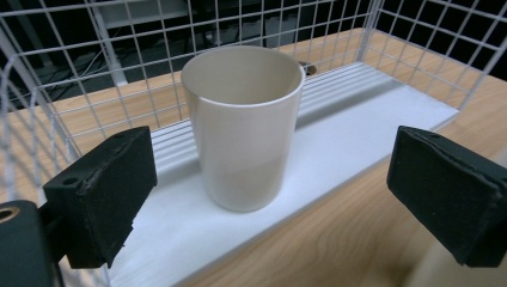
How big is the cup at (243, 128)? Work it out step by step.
True size: about 11.7 cm
Opposite edges: (243, 47), (243, 211)
Size in pixels = 211 - 47 = 164 px
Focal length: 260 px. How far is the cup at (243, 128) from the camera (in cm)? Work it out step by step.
Distance from the camera = focal length * true size / size in pixels = 260 * 11.7 / 164 = 18.5 cm
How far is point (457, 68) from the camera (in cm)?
43.4
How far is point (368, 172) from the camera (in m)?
0.251
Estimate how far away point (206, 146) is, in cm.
15.6
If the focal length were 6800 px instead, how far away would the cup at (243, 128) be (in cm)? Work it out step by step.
Distance from the camera = focal length * true size / size in pixels = 6800 * 11.7 / 164 = 485.1 cm
